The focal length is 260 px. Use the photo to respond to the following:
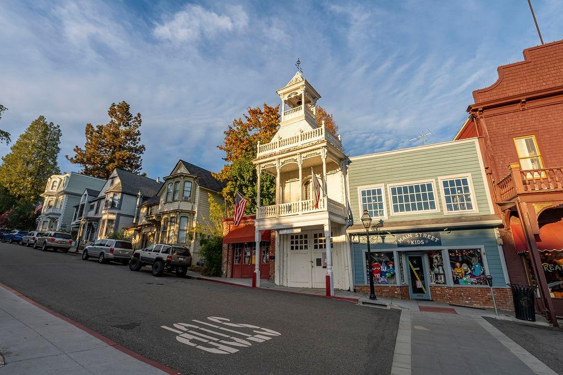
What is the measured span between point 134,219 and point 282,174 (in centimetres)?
2260

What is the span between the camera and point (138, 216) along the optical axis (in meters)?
31.6

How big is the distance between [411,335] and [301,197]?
32.8 ft

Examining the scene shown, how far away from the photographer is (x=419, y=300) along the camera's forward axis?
12250 mm

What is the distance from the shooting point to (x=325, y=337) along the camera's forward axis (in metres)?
6.16

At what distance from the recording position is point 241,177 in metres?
22.0

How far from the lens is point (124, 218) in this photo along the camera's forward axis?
3186cm

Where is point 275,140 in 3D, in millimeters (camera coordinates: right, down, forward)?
(-414, -3061, 17234)

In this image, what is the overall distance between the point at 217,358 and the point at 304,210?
10081mm

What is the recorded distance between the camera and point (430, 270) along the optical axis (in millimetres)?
12414

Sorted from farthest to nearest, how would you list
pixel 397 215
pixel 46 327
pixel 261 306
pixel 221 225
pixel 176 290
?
pixel 221 225
pixel 397 215
pixel 176 290
pixel 261 306
pixel 46 327

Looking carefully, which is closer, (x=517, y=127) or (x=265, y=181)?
(x=517, y=127)

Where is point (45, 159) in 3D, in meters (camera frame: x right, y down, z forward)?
(-43.20, -5.14, 48.25)

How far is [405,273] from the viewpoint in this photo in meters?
12.8

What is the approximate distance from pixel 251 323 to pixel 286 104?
51.0ft

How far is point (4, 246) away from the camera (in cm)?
2627

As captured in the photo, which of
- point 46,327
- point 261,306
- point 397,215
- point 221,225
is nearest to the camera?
point 46,327

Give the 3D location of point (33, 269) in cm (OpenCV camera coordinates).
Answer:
(-1308, 433, 1390)

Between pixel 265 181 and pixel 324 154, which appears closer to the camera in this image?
pixel 324 154

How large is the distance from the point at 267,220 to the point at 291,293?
14.1 ft

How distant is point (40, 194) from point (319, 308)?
55762mm

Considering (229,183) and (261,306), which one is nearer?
(261,306)

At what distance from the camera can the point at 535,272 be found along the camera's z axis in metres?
9.46
